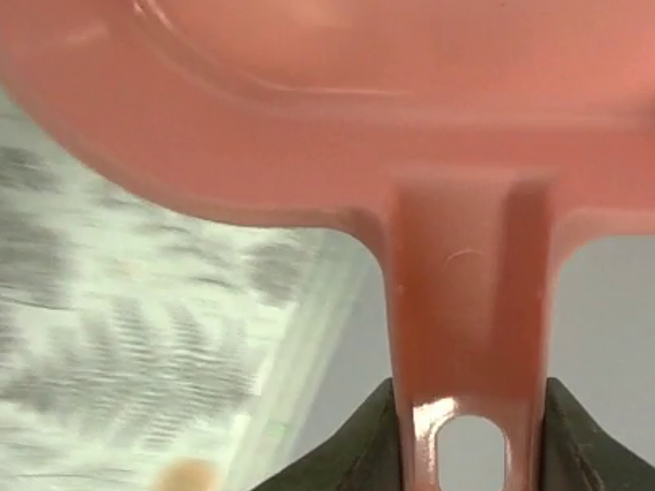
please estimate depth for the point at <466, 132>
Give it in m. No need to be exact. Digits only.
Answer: 0.12
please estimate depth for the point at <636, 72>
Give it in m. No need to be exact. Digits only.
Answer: 0.11
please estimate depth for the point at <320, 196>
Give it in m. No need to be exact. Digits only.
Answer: 0.11
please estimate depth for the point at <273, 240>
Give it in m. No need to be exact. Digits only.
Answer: 0.50
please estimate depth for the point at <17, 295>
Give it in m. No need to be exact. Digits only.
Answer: 0.43
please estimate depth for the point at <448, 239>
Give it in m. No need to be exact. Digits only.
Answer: 0.11
